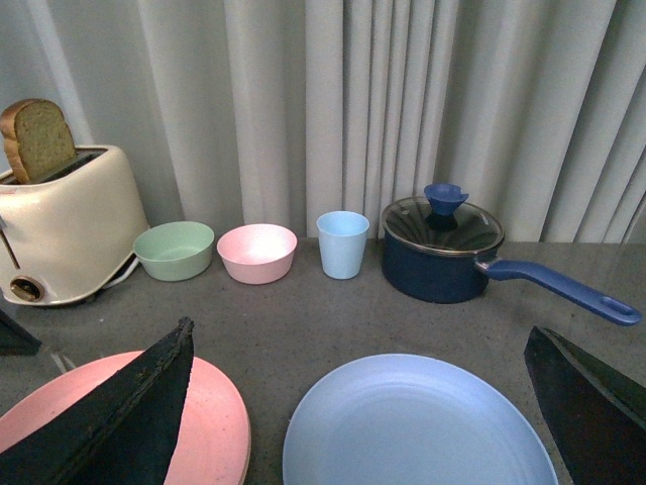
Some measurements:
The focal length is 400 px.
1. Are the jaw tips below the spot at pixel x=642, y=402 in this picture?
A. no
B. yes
A.
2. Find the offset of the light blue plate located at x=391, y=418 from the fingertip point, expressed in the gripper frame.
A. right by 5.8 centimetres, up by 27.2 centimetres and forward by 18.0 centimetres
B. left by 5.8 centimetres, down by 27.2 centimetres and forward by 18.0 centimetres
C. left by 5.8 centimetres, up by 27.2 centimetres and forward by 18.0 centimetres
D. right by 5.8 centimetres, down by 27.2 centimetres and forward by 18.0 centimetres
D.
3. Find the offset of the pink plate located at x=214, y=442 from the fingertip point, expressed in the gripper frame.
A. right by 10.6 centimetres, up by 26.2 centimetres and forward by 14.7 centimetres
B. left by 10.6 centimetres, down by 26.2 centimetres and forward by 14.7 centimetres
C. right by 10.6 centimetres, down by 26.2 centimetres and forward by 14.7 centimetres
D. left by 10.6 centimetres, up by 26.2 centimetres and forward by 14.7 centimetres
B.
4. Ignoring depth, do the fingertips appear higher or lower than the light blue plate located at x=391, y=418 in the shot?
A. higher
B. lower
A.
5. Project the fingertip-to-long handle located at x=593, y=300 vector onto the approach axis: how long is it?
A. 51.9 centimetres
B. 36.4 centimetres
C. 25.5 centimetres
C.
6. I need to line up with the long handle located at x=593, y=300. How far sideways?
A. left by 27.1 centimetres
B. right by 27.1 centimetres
B.
